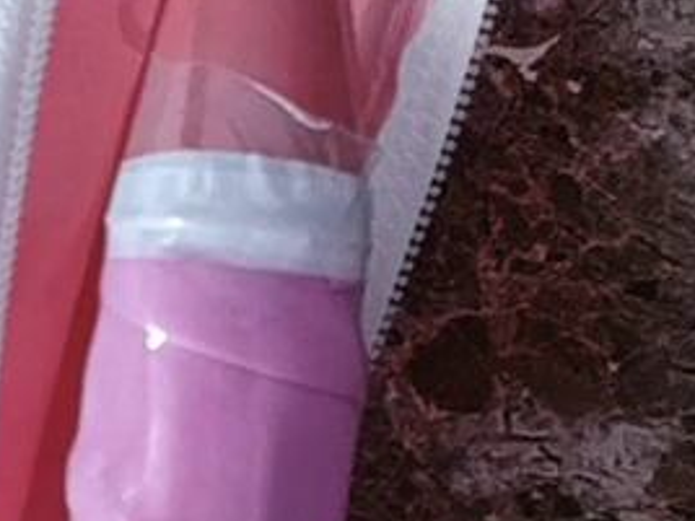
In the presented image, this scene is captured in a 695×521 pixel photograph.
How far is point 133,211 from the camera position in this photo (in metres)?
0.072

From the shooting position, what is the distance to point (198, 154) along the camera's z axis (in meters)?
0.072

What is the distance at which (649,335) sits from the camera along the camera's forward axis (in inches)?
4.87

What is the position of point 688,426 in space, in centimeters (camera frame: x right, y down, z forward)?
(4.9, 2.2, 11.9)

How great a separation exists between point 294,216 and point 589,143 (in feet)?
0.233

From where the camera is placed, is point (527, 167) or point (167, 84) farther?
point (527, 167)

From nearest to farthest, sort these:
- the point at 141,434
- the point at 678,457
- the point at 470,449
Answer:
the point at 141,434, the point at 678,457, the point at 470,449

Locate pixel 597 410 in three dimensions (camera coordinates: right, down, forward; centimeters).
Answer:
(3.8, 2.1, 12.9)

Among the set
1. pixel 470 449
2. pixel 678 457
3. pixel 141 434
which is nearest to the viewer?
pixel 141 434

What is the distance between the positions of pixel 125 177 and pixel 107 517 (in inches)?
1.14

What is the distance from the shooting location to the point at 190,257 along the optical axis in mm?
71

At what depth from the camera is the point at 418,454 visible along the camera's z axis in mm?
150

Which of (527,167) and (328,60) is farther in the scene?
(527,167)

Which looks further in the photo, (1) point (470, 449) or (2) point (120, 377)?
(1) point (470, 449)

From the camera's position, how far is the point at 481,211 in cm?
14.2

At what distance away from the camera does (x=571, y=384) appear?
5.18 inches

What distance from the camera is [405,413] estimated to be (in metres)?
0.152

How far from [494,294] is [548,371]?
1.5 cm

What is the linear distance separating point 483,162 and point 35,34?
77mm

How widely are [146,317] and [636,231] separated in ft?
0.263

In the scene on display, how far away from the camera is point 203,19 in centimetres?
7.5

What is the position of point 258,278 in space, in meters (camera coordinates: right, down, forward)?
(-0.007, 0.001, 0.072)

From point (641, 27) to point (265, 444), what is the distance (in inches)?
3.45
